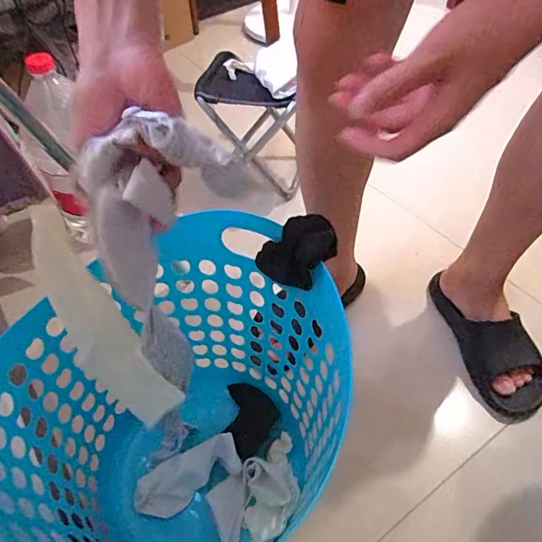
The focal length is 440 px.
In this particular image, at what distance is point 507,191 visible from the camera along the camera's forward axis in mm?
603

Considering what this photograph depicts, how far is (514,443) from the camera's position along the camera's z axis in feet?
2.105

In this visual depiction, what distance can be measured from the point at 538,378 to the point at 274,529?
0.457m

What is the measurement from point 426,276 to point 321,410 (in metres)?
0.442

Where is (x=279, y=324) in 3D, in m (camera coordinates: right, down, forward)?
(0.010, 0.067, 0.534)

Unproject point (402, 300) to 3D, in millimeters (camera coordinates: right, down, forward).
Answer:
(245, 58, 828)

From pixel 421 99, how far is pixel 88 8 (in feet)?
0.767

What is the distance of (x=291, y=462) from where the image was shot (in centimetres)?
60.2

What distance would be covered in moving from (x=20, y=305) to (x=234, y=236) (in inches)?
23.57

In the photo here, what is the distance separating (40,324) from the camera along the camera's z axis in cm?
45.8

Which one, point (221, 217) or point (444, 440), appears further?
point (444, 440)

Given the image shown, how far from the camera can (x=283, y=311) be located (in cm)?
51.7

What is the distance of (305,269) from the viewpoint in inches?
17.48

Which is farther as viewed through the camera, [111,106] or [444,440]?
[444,440]

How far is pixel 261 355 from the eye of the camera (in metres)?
0.613

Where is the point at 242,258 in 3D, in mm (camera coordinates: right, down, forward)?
(-33, -13, 506)

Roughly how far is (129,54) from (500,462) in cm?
67.5

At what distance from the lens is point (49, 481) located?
449 millimetres

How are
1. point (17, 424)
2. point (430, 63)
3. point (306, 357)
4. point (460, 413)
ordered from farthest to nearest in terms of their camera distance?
1. point (460, 413)
2. point (306, 357)
3. point (17, 424)
4. point (430, 63)

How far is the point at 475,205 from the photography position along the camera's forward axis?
0.817m

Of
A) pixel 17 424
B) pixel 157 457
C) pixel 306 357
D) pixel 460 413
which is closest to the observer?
pixel 17 424

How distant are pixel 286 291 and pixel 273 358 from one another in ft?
0.528
